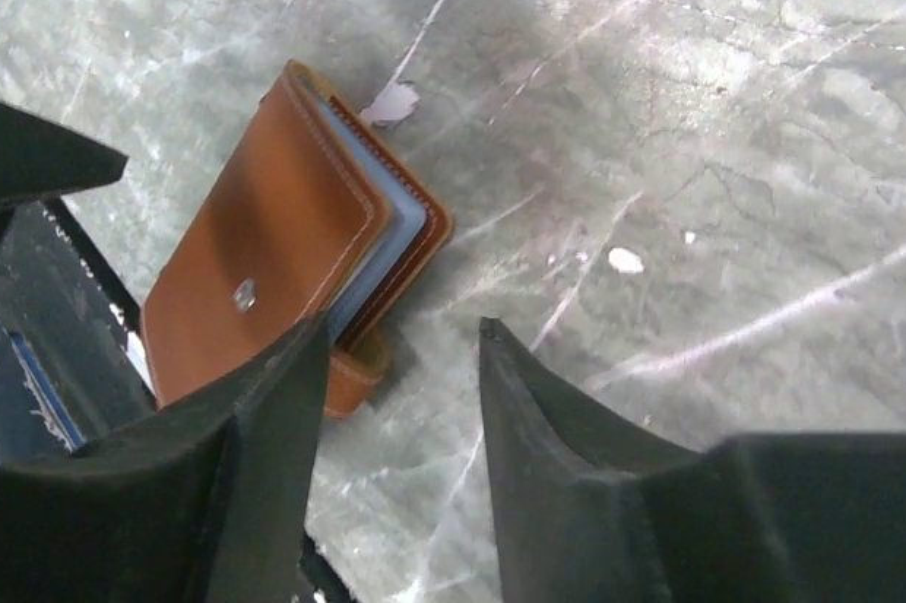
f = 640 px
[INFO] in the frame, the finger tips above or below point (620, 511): above
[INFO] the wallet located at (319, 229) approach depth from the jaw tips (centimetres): 2.3
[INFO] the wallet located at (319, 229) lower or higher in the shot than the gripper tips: higher
